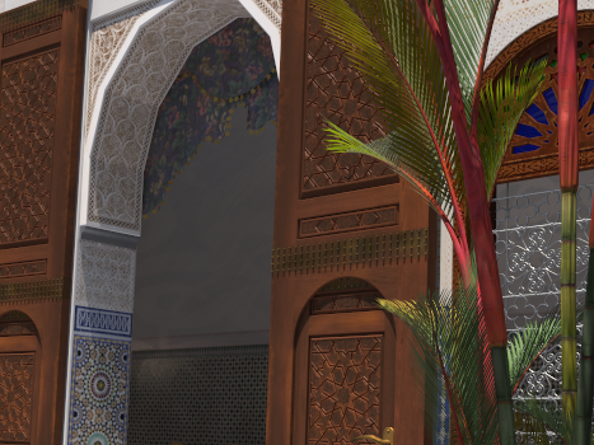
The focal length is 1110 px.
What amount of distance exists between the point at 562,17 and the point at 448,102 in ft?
0.89

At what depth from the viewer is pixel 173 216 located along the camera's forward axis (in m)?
7.43

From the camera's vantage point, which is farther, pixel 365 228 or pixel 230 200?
pixel 230 200

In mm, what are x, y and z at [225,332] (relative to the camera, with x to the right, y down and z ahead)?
(-444, 687, 6893)

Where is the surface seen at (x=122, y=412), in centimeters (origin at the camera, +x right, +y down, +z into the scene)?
(-67, 73, 421)

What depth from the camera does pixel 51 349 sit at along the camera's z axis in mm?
4058

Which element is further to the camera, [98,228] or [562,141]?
[98,228]

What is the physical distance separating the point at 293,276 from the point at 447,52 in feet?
4.73

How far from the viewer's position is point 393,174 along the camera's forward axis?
3.09 metres

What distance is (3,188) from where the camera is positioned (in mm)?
4411

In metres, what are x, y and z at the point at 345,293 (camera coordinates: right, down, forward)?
(0.14, 0.20, 3.15)

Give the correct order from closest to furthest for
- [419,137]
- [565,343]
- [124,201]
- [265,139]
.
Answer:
[565,343], [419,137], [124,201], [265,139]

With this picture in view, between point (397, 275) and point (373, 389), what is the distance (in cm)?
32

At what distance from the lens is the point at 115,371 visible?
421cm

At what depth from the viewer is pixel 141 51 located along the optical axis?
4.18m

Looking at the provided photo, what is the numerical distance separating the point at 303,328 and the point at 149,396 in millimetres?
4269

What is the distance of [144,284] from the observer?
7522 mm

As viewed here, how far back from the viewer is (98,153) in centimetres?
422

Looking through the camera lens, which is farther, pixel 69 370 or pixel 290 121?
pixel 69 370

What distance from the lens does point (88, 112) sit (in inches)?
167

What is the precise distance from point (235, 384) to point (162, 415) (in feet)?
2.34

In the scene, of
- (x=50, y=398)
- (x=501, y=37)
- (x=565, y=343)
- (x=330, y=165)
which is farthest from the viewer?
(x=50, y=398)

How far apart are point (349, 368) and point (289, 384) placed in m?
0.22
